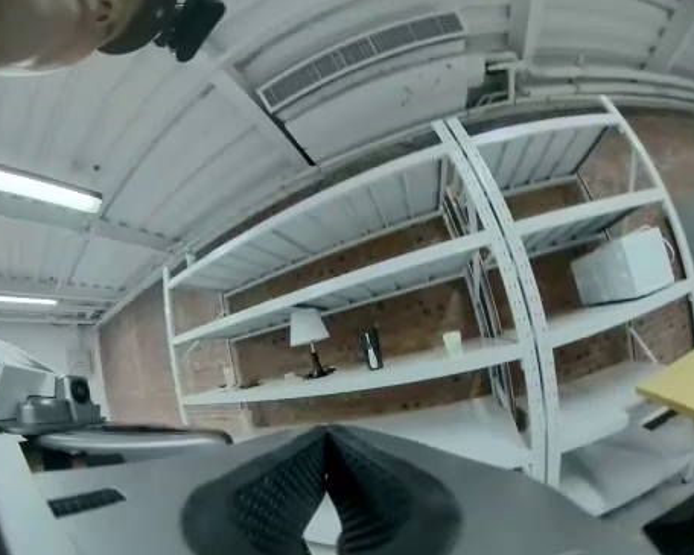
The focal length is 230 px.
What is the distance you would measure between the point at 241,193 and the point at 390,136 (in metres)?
1.56

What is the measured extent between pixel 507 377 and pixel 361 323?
98.6 cm

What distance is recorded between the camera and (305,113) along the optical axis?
1.32 metres

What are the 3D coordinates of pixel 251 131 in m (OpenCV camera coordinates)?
(-0.721, -1.178, 1.622)

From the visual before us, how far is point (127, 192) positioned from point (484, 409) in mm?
3200

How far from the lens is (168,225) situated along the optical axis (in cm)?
223.9

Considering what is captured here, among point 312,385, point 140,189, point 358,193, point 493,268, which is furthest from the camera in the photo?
point 140,189

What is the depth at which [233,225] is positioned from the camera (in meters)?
2.15

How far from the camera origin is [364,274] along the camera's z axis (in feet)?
3.03

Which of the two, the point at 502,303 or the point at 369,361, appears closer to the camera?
the point at 369,361

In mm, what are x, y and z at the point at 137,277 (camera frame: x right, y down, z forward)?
(-3277, -116, 2845)

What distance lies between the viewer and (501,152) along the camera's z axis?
97.3 centimetres

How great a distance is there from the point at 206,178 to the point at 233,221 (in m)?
0.48

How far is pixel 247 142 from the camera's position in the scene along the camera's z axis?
5.581ft

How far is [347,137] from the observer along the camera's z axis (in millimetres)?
1593

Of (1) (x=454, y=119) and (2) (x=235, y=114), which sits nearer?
(1) (x=454, y=119)

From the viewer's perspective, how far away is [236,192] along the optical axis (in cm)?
221.1

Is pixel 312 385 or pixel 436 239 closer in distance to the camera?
pixel 312 385

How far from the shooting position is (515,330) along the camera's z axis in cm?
109.5

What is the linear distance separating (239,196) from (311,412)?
7.298 feet

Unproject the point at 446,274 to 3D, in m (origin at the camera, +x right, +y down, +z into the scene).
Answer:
(0.596, -0.028, 1.341)

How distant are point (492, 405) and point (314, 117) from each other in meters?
2.01

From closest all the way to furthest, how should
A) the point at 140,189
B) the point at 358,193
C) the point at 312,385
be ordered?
the point at 312,385 < the point at 358,193 < the point at 140,189
